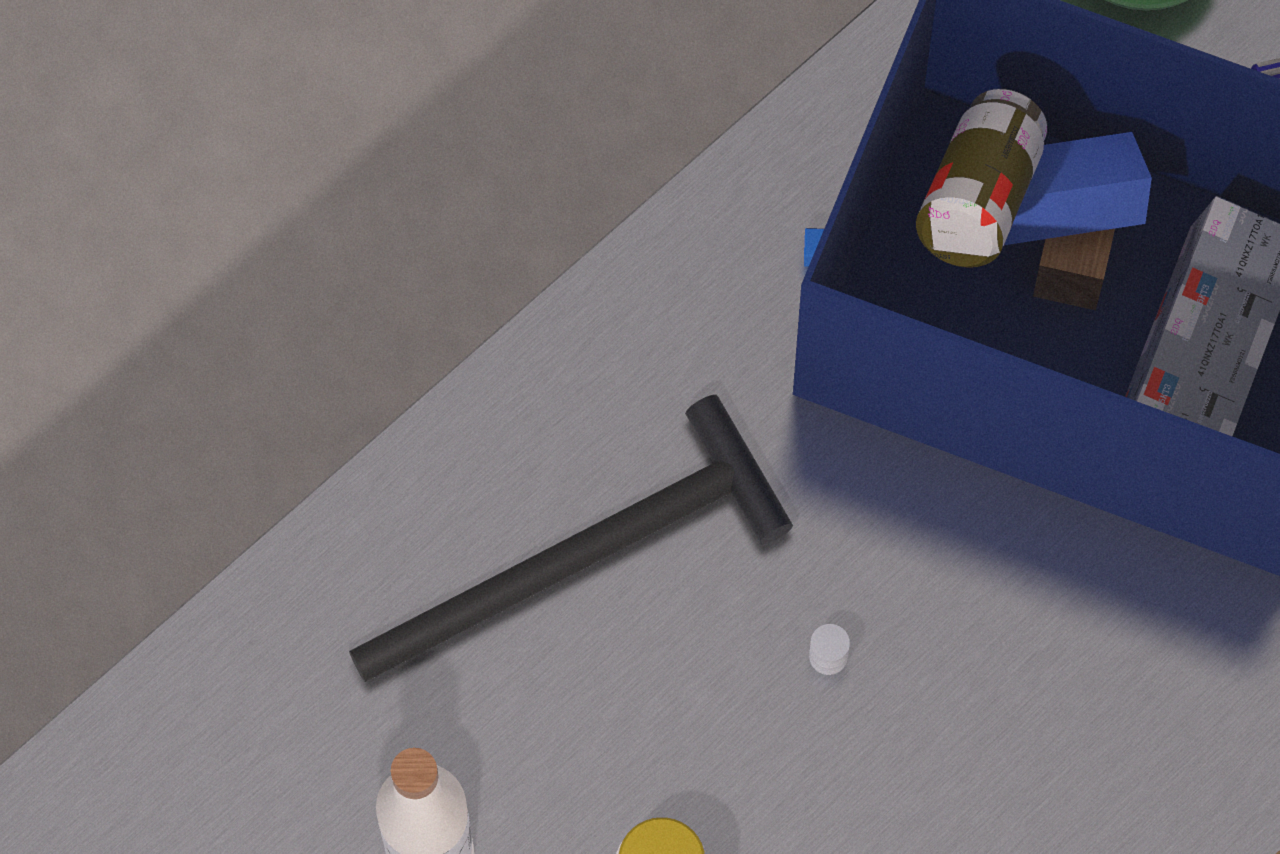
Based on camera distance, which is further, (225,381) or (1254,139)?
(225,381)

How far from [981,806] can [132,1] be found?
4.394 ft

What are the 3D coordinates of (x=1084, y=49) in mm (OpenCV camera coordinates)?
(309, -263, 3177)

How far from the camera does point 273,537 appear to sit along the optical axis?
323.9cm

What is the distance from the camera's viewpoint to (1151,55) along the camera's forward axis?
3.145m

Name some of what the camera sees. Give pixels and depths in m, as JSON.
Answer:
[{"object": "hammer", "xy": [597, 542], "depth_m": 3.210}, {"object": "cylinder", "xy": [829, 649], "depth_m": 3.174}]

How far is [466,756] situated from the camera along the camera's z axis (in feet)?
10.449

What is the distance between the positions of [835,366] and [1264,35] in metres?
0.444

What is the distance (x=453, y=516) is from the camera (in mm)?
3243

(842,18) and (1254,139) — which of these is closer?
(1254,139)

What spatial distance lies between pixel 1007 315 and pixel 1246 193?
0.194 metres

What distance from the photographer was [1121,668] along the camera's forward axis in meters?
3.203

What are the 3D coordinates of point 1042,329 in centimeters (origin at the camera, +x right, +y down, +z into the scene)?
(28.9, -7.0, 328.4)

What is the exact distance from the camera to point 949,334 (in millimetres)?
3052

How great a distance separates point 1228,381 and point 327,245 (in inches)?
43.12

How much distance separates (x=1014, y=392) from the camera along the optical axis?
3.095 m

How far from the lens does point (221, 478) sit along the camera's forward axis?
13.013 ft
